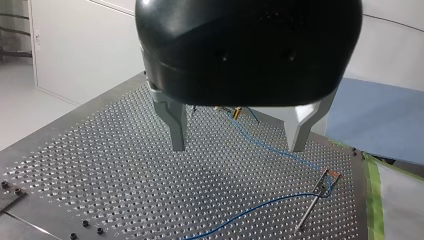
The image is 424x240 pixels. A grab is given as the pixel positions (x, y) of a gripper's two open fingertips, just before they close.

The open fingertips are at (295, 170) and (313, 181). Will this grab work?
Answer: No

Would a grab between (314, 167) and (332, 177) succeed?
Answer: No

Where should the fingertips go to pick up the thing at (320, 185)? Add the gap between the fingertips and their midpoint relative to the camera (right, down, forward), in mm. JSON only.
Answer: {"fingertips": [[310, 183], [329, 194]], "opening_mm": 42, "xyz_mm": [213, 121, 620]}

